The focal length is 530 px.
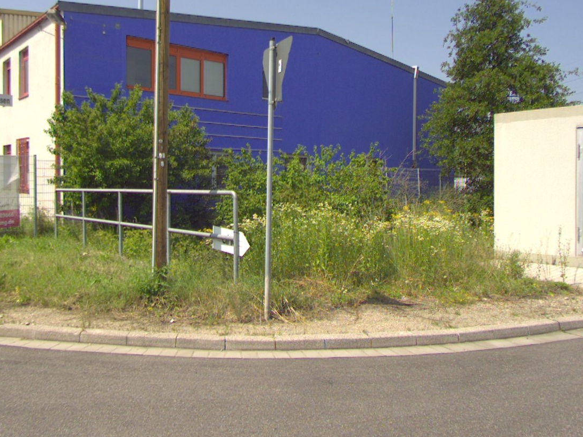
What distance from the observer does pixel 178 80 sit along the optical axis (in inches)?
687

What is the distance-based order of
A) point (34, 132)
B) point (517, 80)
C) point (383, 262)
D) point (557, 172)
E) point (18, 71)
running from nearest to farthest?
point (383, 262), point (557, 172), point (34, 132), point (18, 71), point (517, 80)

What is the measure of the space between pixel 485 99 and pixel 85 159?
16.7 m

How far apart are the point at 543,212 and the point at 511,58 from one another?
14493 millimetres

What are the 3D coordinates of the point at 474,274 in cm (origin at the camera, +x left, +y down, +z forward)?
(-276, 81, 862)

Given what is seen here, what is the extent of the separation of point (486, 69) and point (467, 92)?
172 centimetres

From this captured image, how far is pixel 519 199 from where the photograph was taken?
36.7ft

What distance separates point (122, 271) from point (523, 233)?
7866 millimetres

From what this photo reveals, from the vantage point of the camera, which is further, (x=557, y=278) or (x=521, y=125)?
(x=521, y=125)

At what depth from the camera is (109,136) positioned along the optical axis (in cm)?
1299

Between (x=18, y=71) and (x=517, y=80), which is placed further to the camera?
(x=517, y=80)

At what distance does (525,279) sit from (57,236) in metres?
9.35

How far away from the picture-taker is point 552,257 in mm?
10850

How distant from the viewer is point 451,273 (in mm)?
8296

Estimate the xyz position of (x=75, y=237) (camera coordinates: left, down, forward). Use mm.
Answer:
(4887, 413, 11456)

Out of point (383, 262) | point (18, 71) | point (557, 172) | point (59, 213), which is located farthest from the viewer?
point (18, 71)

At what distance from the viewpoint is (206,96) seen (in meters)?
18.1

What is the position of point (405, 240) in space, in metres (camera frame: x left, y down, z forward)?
(-1.75, 0.32, 8.67)

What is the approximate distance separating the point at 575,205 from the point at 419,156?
17.2m

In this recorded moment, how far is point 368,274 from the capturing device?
8.17 m

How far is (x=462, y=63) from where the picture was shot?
2402 centimetres

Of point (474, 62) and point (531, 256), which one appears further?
point (474, 62)

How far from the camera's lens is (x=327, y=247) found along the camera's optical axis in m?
7.64
